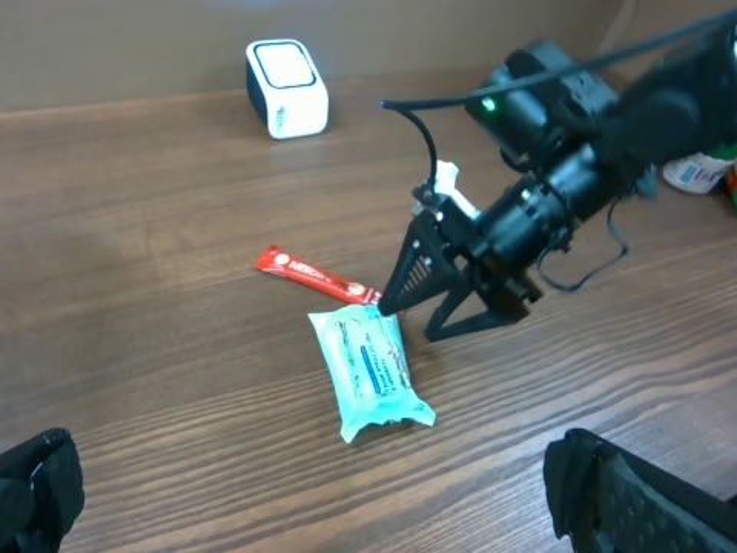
Input: Should you shift left or right to be lined up with the packet at <358, 332>? Reply in plain English.
Output: Relative to the end effector, the packet at <358, 332> falls on the right.
Input: Compute the distance along the gripper's forward axis from the finger tips to the packet at <358, 332>. [mm] Reply in plain English.
Output: The forward distance from the fingertips along the tool axis to the packet at <358, 332> is 296 mm.
